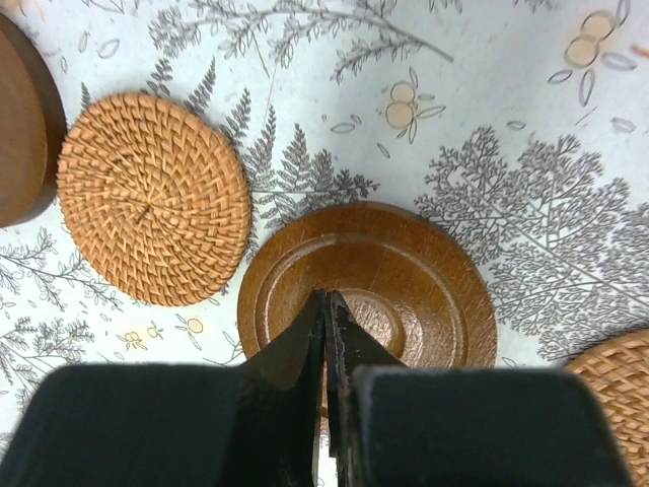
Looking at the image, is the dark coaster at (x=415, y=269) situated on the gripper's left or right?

right

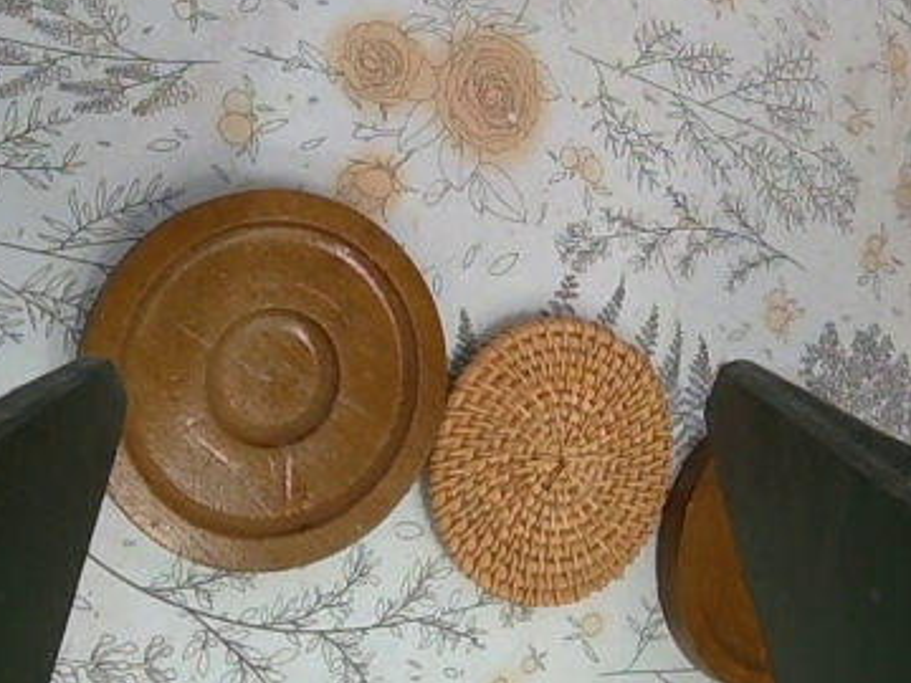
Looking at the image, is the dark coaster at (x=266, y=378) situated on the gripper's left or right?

left

